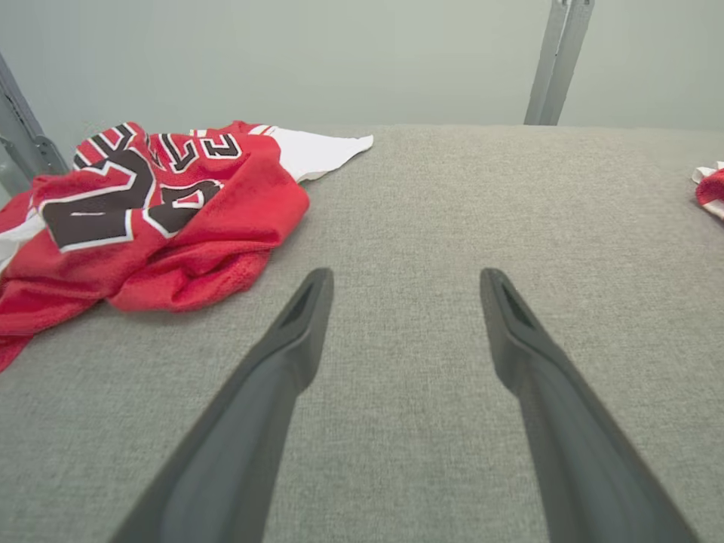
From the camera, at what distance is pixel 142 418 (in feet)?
0.595

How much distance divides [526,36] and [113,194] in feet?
2.275

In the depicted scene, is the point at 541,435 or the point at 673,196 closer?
the point at 541,435

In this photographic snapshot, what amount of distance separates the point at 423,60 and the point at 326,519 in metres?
0.702

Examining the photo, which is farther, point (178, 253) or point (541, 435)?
point (178, 253)

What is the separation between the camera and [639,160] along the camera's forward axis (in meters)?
0.336

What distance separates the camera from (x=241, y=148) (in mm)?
268

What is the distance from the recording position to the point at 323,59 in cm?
65.1

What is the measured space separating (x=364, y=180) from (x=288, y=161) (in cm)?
6.9

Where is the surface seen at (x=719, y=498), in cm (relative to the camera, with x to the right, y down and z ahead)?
(15.6, 10.1, 14.3)

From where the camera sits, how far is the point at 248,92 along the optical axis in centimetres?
69.3

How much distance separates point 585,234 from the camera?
252 millimetres

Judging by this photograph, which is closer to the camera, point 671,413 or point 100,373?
point 671,413

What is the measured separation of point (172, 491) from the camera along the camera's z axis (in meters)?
0.055

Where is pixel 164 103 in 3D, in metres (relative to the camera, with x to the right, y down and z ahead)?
(-0.372, -0.318, 0.709)

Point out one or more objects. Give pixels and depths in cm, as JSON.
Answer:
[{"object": "metal post", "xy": [562, 60], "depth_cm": 63.3}]

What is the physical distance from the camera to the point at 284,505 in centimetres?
15.5

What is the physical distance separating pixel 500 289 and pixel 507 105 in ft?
2.397
